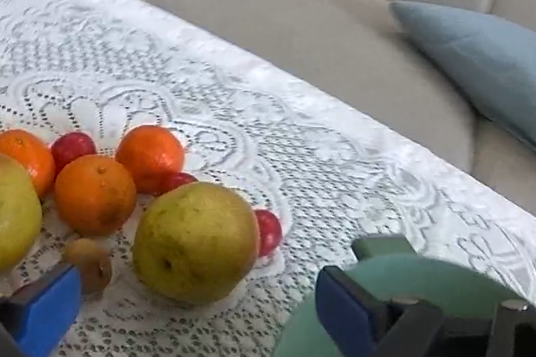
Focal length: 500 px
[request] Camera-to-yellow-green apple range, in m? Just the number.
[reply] 0.231
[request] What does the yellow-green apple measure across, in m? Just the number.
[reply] 0.059
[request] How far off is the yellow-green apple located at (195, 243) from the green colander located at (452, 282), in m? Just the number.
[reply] 0.128
